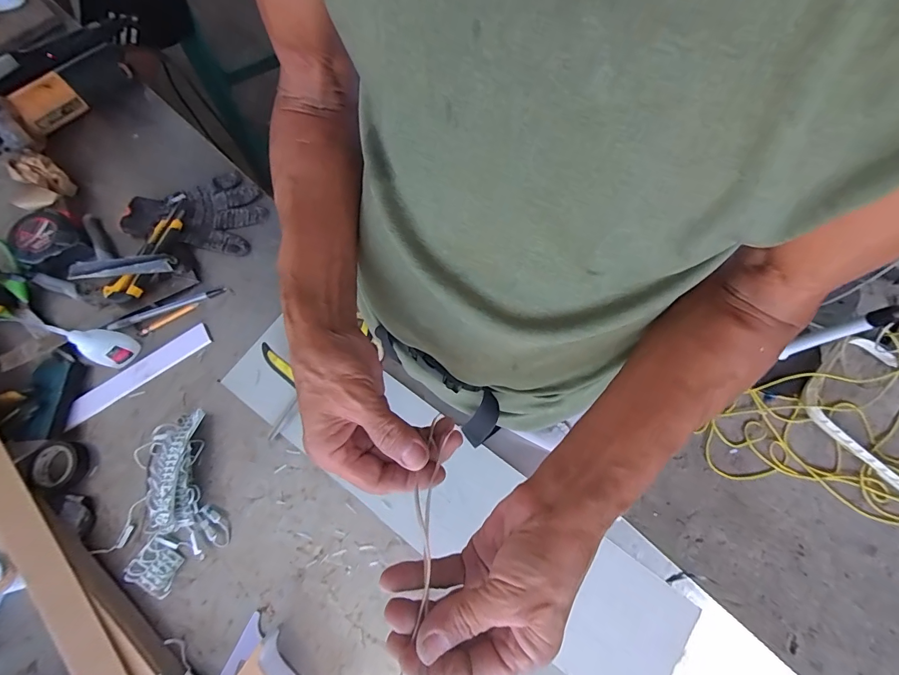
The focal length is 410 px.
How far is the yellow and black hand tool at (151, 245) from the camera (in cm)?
57.0
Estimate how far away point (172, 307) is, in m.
0.551
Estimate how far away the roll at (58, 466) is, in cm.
49.4
